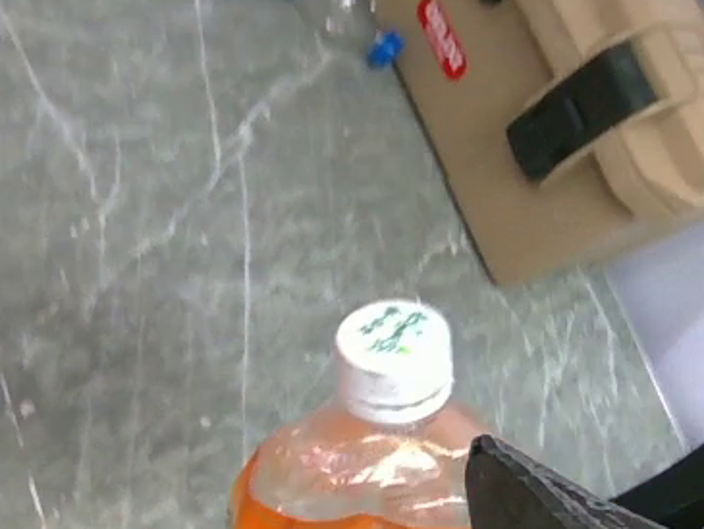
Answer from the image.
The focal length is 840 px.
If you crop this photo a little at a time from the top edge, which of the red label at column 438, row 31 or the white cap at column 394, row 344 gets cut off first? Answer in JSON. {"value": "the red label"}
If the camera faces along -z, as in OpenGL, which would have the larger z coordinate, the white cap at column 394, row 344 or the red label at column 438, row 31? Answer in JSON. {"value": "the white cap"}
